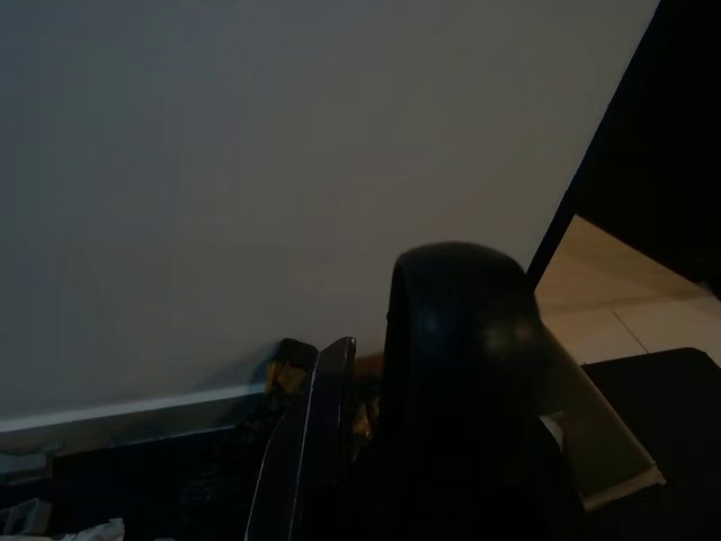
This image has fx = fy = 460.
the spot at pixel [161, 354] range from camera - 55 cm
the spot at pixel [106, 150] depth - 38 cm
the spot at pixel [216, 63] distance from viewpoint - 35 cm
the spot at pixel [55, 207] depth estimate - 40 cm
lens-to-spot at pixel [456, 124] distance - 44 cm
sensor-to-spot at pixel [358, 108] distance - 40 cm
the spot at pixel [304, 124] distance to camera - 40 cm
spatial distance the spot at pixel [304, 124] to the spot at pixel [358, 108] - 5 cm
